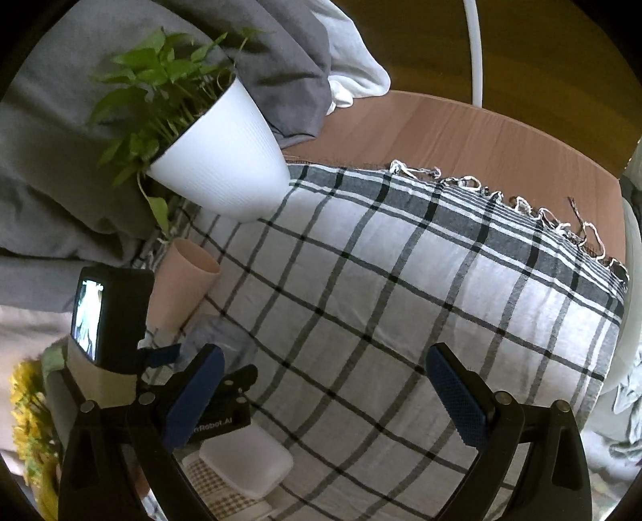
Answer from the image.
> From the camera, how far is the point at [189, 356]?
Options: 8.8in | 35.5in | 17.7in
8.8in
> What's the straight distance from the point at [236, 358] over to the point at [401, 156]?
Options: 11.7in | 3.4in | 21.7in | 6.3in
11.7in
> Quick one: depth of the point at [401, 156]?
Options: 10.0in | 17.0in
10.0in
